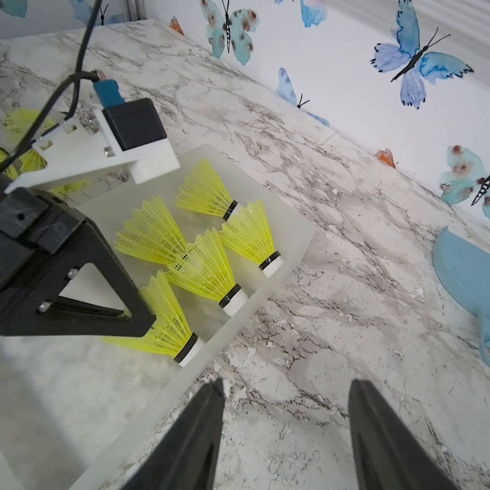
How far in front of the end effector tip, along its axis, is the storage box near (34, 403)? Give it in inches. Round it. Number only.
3
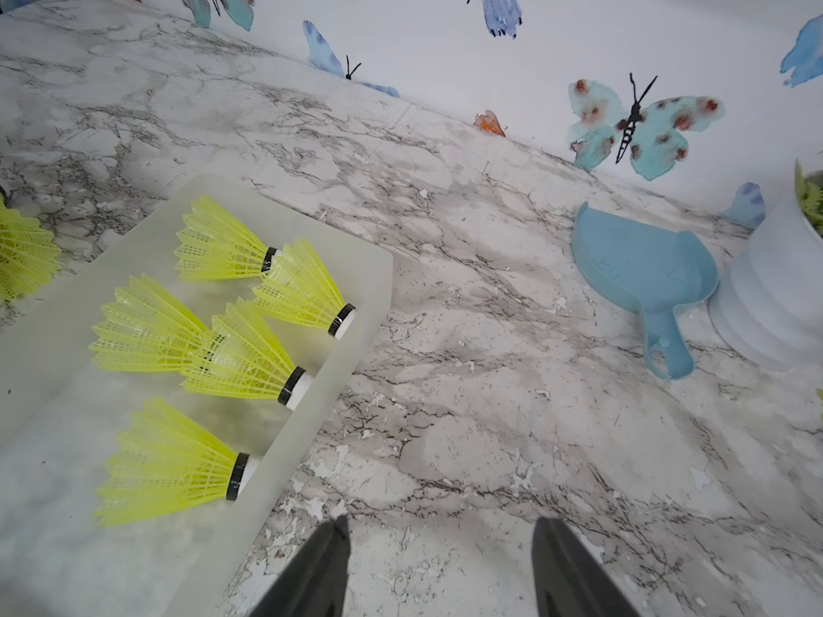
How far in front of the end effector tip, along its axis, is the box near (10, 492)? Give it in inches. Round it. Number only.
4
